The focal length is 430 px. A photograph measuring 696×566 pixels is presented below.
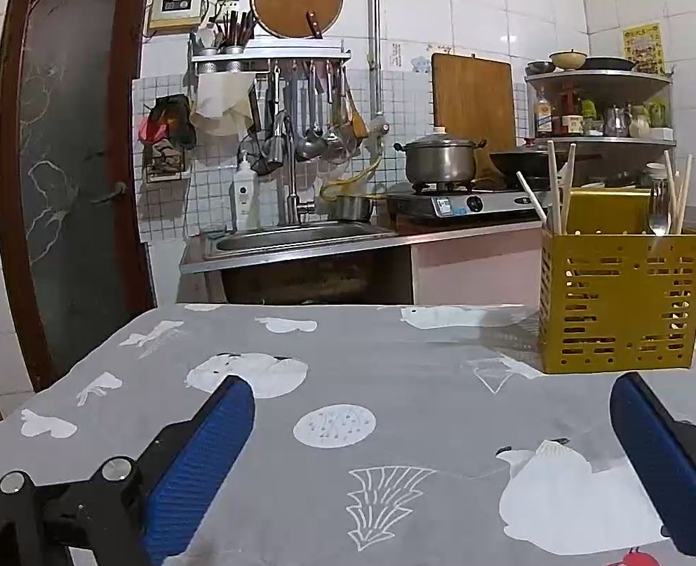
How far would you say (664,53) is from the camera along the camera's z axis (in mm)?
1487

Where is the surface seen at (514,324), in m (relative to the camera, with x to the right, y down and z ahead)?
(0.187, 0.049, 0.466)

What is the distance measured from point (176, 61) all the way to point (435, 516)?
163.6 cm

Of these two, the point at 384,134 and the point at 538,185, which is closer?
the point at 538,185

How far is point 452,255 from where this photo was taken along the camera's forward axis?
1.265 m

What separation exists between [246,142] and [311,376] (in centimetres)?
129.3

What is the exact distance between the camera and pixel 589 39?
6.277 ft

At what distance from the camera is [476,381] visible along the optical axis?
14.10 inches

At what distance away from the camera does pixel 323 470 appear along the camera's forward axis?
0.874ft

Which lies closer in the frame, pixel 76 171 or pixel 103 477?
pixel 103 477

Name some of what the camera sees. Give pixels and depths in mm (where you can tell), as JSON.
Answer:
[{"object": "pot", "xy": [436, 157], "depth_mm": 1368}, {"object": "yellow perforated utensil holder", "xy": [623, 302], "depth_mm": 323}, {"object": "brown door", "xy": [72, 148], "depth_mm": 1330}, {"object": "metal spoon", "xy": [659, 213], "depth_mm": 353}, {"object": "sink counter", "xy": [296, 238]}]

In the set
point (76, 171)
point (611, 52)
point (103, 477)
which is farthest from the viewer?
point (611, 52)

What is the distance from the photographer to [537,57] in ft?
6.021

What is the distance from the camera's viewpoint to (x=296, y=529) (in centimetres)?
21.4

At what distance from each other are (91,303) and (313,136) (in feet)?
3.516

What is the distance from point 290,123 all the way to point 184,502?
1.530 m

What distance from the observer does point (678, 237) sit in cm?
29.3

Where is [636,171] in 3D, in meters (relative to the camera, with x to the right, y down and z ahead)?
(1.418, -0.553, 1.765)
